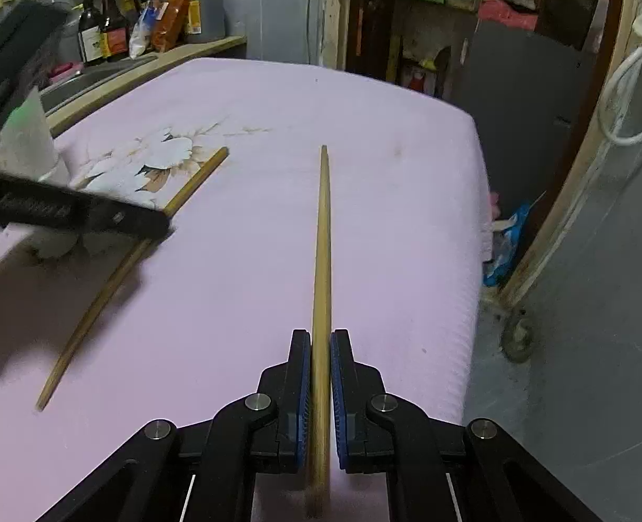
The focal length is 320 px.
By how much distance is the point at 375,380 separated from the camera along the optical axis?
90mm

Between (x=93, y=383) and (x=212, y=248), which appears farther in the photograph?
(x=212, y=248)

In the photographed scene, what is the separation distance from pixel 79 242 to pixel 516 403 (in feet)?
3.590

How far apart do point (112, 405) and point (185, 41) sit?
0.865m

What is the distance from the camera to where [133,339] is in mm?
133

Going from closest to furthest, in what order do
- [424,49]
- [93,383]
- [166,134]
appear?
[93,383] → [166,134] → [424,49]

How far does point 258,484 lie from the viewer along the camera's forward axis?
0.096m

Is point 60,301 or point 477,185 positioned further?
point 477,185

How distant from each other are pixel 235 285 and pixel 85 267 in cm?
10.3

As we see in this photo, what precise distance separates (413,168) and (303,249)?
0.123 m

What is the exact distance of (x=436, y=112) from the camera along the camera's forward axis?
33.4 centimetres

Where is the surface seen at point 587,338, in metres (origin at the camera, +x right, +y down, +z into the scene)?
(0.678, 0.200, 0.598)

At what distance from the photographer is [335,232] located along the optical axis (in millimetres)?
184

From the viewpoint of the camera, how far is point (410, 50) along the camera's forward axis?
157.9 cm

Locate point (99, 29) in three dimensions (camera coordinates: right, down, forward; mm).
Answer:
(-605, -634, 553)

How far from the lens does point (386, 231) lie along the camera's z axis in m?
0.187

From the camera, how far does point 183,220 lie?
0.627 feet
